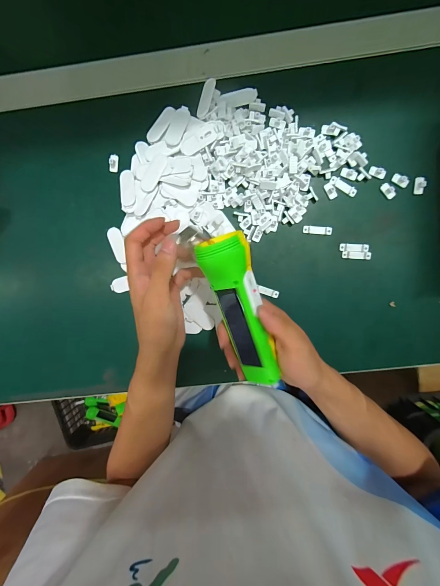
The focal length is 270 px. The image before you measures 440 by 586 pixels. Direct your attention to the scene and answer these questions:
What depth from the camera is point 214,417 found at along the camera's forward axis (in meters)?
0.38

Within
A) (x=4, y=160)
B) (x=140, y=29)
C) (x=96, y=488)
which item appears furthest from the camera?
(x=140, y=29)

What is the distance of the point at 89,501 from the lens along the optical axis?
296 millimetres

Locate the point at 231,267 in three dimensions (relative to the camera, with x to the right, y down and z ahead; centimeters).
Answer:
(1.1, -2.3, 24.5)

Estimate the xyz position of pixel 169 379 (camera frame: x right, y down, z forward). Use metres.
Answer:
(-0.060, 0.104, 0.315)

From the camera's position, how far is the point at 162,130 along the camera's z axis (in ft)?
1.14

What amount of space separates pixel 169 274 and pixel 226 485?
227 mm

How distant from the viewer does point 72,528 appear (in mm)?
269

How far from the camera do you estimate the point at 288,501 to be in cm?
23.1

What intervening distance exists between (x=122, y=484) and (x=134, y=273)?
0.28 meters

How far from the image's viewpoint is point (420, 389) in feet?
1.93

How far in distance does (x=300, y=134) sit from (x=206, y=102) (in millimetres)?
124

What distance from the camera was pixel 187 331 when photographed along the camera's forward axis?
371 mm

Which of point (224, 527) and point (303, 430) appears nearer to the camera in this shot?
point (224, 527)

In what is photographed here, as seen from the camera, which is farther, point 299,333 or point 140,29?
point 140,29

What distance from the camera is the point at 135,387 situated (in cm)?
30.0

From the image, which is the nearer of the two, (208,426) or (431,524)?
(431,524)

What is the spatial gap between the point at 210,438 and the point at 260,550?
15.2 centimetres

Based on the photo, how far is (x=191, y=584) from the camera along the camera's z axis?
0.628 feet

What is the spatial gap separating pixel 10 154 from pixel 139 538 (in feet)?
1.58

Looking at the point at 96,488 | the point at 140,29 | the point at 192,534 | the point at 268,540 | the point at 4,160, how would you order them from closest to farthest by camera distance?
1. the point at 268,540
2. the point at 192,534
3. the point at 96,488
4. the point at 4,160
5. the point at 140,29

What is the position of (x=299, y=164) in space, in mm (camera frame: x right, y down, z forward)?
(99, -159, 337)

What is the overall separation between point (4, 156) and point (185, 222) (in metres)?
0.26
